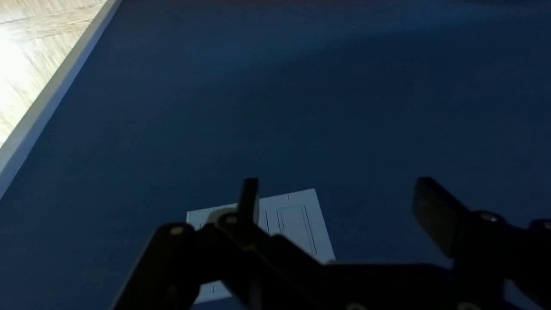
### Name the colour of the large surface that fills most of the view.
Dark blue

### how far away is the point at [72, 166] from the point at [433, 25]
Report lengths in centimeters. Round it. Leave out the unit.
72

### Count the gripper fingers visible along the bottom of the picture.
There are two gripper fingers visible.

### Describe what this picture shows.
A dark robot gripper is held over a dark blue surface with a pale panel-like object lying on it, and a light edge and a wood-patterned area show in the upper left corner.

